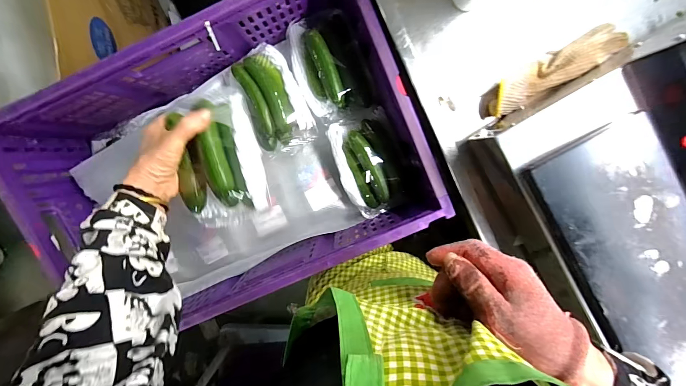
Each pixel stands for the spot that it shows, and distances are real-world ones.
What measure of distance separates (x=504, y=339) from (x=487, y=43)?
0.377m

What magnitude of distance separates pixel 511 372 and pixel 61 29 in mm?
939

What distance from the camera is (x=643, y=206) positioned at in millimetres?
338

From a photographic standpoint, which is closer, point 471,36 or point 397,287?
point 397,287

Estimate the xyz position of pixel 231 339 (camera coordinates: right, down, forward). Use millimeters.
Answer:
(-408, 535, 1169)

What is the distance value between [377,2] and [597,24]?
0.295 metres

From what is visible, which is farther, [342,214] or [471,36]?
[342,214]

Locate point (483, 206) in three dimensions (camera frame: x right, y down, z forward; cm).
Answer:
(20.8, 2.0, 47.3)

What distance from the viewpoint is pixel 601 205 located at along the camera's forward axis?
34.1 centimetres

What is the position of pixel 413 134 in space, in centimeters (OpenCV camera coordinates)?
(9.9, -8.1, 44.9)

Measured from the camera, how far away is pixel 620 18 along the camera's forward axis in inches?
16.68

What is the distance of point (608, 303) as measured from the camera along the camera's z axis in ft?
1.178

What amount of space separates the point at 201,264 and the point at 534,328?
0.567 metres

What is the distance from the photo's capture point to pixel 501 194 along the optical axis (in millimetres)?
442

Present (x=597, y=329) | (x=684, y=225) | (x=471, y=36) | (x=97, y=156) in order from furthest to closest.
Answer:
1. (x=97, y=156)
2. (x=471, y=36)
3. (x=597, y=329)
4. (x=684, y=225)

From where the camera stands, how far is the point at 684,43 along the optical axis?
0.288 metres

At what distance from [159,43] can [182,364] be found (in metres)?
1.408

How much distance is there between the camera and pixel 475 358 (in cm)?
19.3

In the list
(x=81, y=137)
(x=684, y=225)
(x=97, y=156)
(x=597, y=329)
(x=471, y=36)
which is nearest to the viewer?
(x=684, y=225)

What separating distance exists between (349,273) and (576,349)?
0.321 m

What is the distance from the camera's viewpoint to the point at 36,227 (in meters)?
0.470

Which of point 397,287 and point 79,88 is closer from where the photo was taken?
point 397,287

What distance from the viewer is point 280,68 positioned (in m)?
0.534
